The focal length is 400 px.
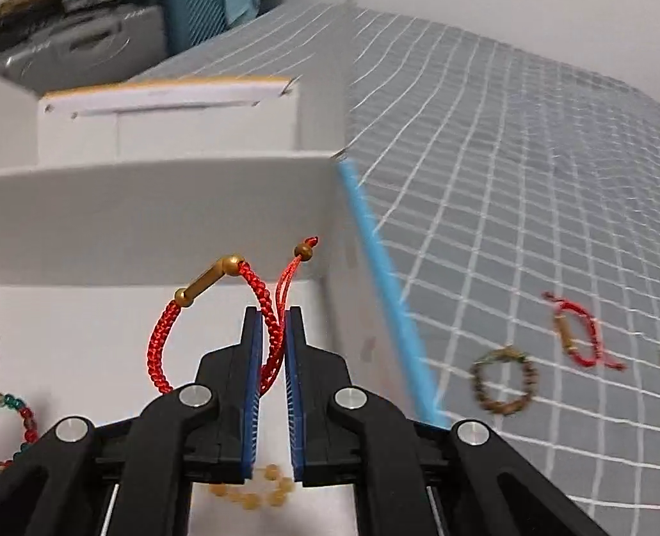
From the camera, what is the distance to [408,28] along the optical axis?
92.9cm

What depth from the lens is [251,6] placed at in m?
0.980

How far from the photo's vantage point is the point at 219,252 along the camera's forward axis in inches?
11.34

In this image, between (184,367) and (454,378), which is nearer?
(184,367)

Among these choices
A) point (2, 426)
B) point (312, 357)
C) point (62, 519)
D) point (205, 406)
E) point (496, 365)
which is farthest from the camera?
point (496, 365)

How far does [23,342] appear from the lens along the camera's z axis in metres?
0.242

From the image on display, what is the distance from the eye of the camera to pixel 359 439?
75 mm

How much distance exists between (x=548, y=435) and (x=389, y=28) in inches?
40.51

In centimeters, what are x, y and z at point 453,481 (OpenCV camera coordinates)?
(2.5, 4.1, 6.5)

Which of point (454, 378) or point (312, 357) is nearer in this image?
point (312, 357)

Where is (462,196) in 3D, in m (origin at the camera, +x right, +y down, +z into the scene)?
(0.166, -0.084, 0.466)

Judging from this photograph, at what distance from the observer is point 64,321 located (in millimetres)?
264

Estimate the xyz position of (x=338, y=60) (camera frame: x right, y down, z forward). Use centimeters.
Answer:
(1.0, -15.1, 26.1)

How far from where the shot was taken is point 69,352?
9.74 inches

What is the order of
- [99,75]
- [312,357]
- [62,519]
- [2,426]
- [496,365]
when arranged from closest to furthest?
1. [62,519]
2. [312,357]
3. [2,426]
4. [496,365]
5. [99,75]

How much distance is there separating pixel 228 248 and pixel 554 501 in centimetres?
26.7

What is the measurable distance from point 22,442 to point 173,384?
0.121 meters

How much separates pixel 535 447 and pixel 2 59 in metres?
0.926

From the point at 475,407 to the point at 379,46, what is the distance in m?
0.877

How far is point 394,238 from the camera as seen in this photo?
1.268 ft

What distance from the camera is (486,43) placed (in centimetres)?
91.6

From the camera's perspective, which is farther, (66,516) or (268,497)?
(268,497)

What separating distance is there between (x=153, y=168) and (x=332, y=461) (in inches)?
8.53
